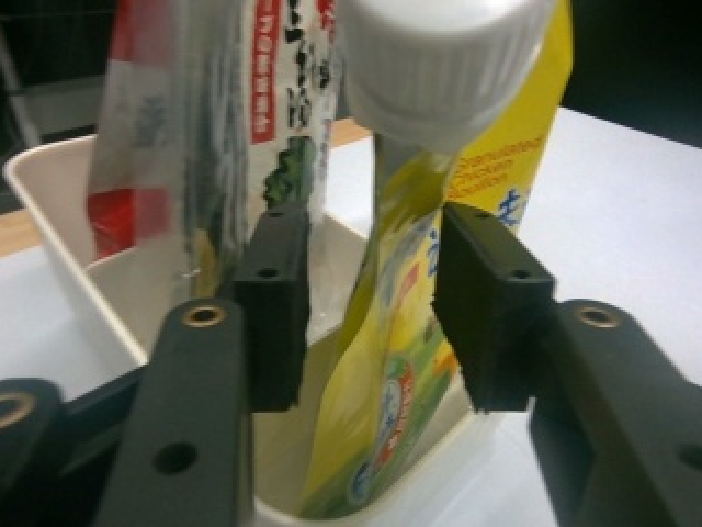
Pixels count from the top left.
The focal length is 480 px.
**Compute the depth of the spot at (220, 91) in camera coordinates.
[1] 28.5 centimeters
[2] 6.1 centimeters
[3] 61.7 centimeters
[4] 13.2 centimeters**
4

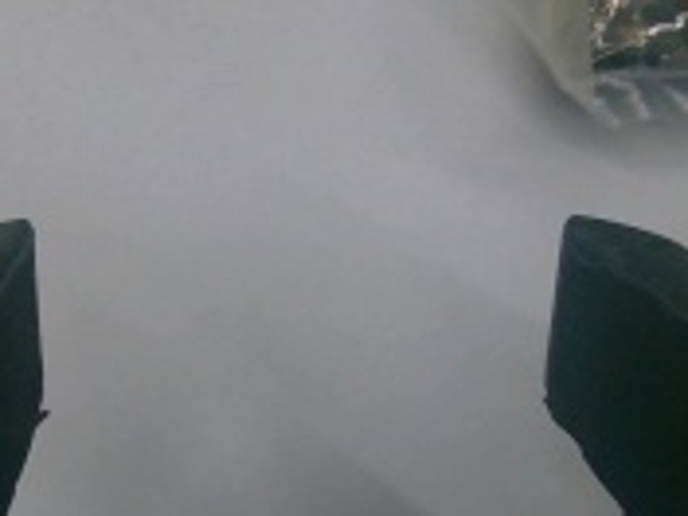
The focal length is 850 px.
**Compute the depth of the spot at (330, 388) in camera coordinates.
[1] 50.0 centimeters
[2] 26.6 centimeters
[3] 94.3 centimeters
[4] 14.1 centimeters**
4

